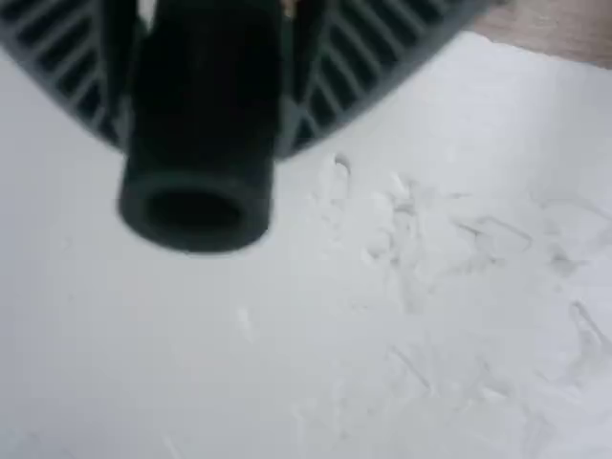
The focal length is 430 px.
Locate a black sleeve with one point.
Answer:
(202, 143)

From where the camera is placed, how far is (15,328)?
0.739 ft
